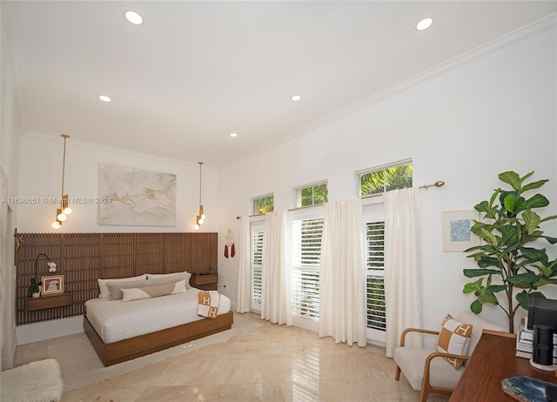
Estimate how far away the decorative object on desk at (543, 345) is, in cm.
176.5
